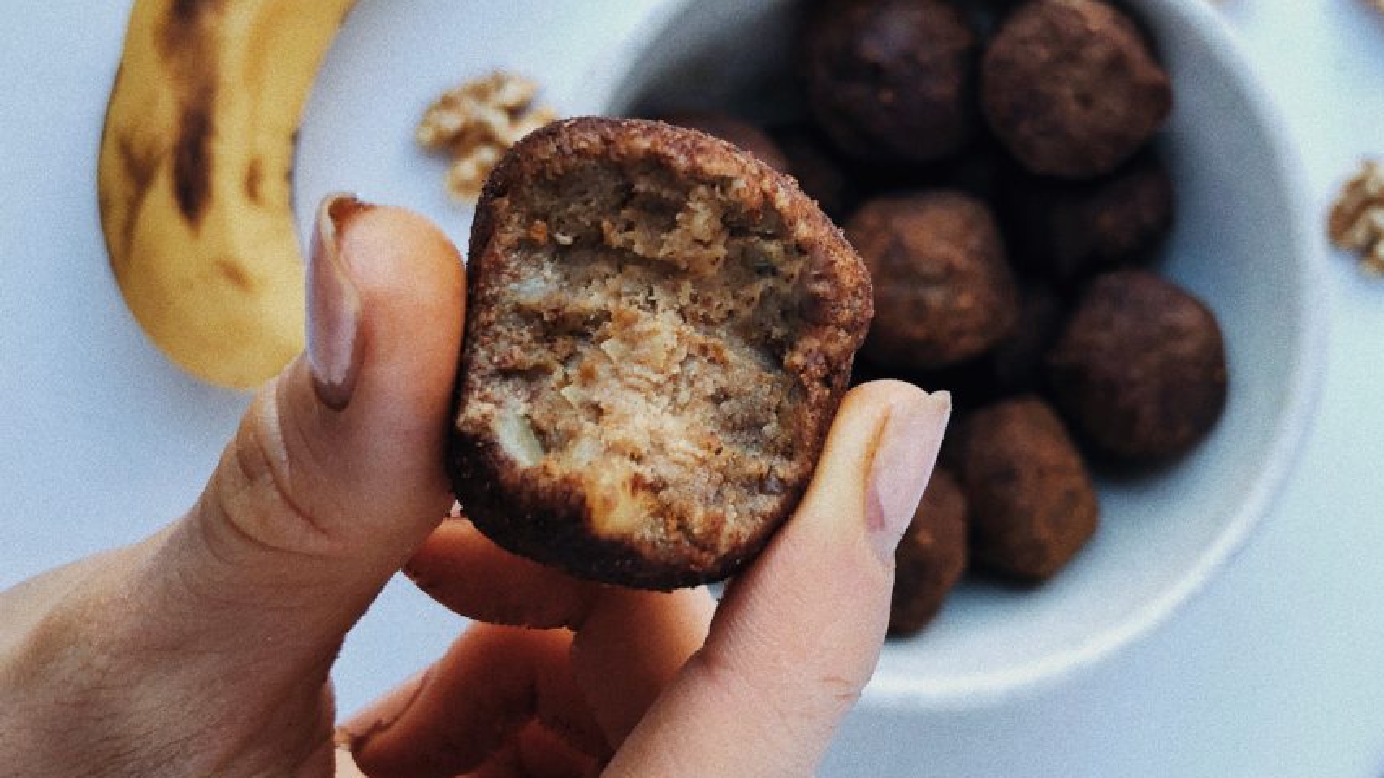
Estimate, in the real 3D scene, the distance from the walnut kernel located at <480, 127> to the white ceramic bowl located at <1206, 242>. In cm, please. 15.8 centimeters.
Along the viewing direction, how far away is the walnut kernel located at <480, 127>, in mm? 533 millimeters.
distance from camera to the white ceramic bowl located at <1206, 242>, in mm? 517 millimeters.
